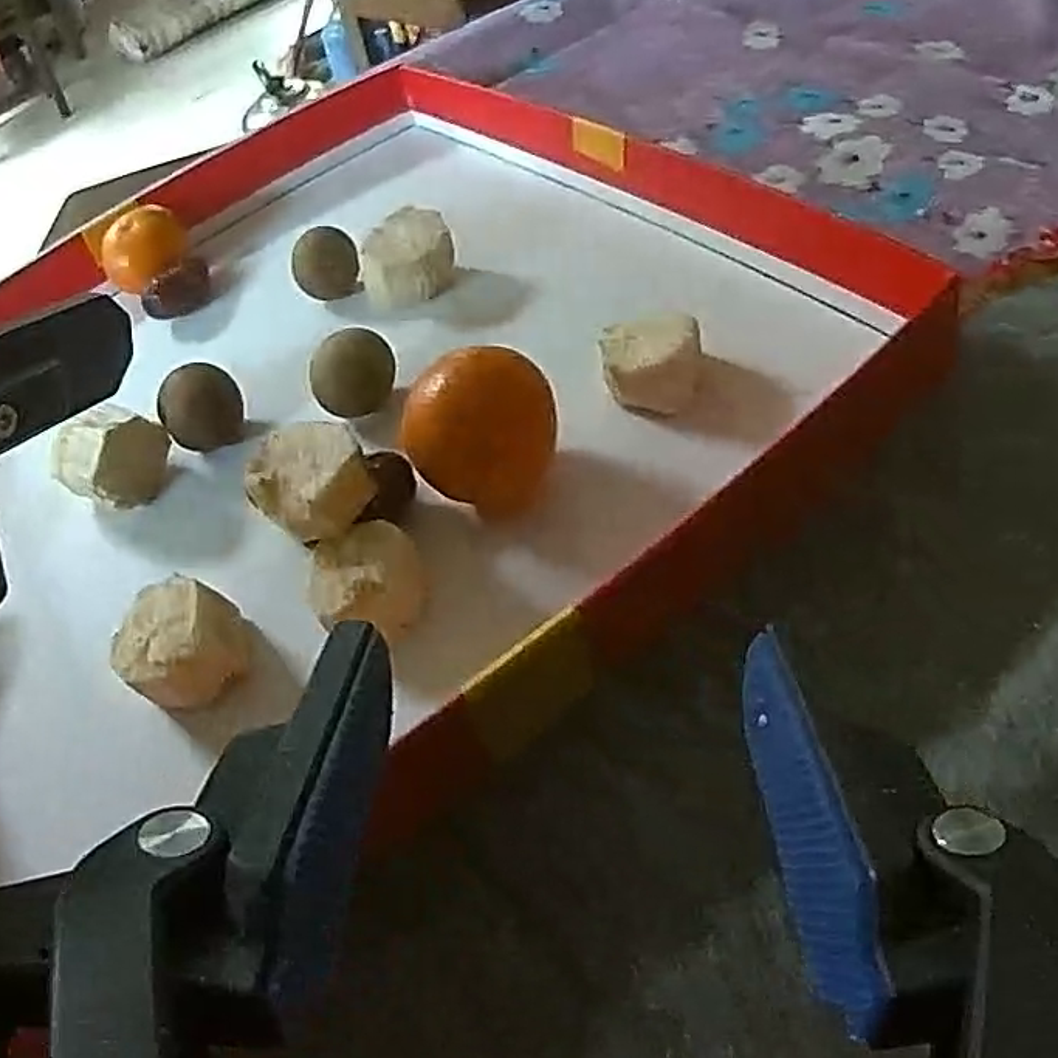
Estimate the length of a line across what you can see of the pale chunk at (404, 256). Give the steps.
Physical size ≈ 2.9 cm
Endpoints: (361, 271), (453, 240)
Size in the image = sqrt((453 - 361)^2 + (271 - 240)^2) = 97 px
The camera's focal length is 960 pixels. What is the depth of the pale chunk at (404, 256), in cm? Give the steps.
Depth = focal length * physical size / size in the image = 960 * 2.9 / 97 = 28.7 cm
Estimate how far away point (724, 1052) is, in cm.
13.0
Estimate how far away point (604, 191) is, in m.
0.312
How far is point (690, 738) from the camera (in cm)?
17.5
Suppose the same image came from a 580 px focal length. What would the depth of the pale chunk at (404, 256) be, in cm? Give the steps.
Depth = focal length * physical size / size in the image = 580 * 2.9 / 97 = 17.3 cm
